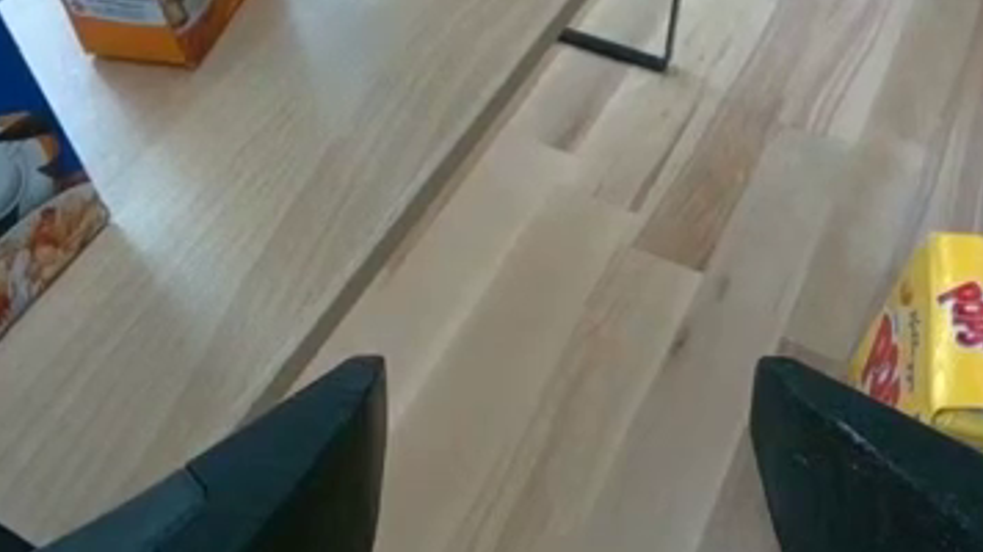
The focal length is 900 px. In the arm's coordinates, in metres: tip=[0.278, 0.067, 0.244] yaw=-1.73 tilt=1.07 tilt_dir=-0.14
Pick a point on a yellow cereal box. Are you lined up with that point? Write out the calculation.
Yellow cereal box: pixel (956, 360)
Spot straight below the gripper: below the image
Error right in the image ≈ 0.119 m
Error up in the image ≈ 0.089 m
Image right, in the arm's axes = (cos(yaw), sin(yaw)) = (cos(-1.73), sin(-1.73)) = (-0.159, -0.987)
Image up, in the arm's axes = (-sin(yaw), cos(yaw)) = (0.987, -0.159)
Move = error right × image right + error up × image up = 0.119 × (-0.159, -0.987) + 0.089 × (0.987, -0.159) = (0.069, -0.132) m
Goal = tip + move = (0.278, 0.067) + (0.069, -0.132) = (0.347, -0.065) m
Length of the move = √(0.069² + (-0.132)²) = 0.149 m
Lined up (within 0.02 m)? 0.149 ≥ 0.02, so no
